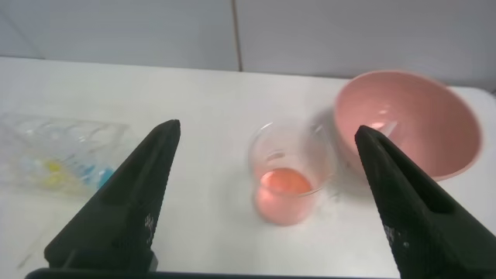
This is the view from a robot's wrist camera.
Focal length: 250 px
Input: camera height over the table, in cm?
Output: 30.4 cm
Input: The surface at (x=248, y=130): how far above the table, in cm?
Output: 0.0 cm
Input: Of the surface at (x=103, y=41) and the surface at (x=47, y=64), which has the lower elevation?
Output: the surface at (x=47, y=64)
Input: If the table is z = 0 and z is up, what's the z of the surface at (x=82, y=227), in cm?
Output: 23.6 cm
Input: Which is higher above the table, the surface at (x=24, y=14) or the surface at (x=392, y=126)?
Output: the surface at (x=24, y=14)
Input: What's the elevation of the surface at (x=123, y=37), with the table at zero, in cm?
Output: 5.9 cm
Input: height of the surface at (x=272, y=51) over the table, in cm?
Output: 4.5 cm
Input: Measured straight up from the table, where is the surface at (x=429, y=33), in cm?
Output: 8.4 cm
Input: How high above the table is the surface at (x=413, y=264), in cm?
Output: 21.2 cm
